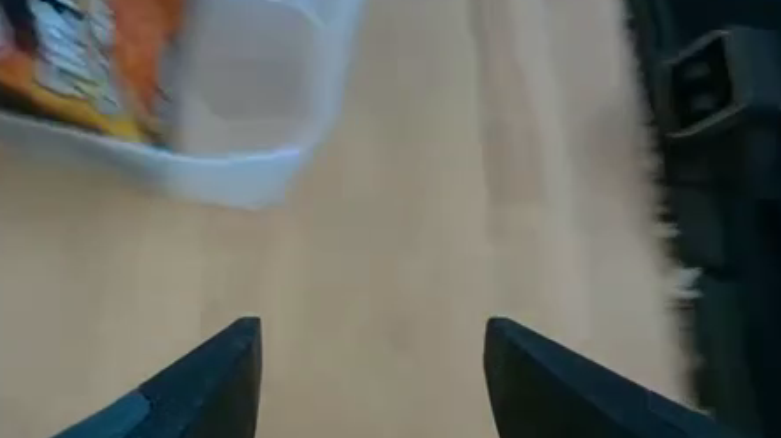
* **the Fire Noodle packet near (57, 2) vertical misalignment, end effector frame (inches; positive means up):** 2.6
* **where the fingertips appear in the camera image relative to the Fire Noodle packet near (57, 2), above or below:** below
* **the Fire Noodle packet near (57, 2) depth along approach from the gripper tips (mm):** 126
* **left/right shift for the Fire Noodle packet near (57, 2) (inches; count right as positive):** -4.2
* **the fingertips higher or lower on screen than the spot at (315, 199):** lower
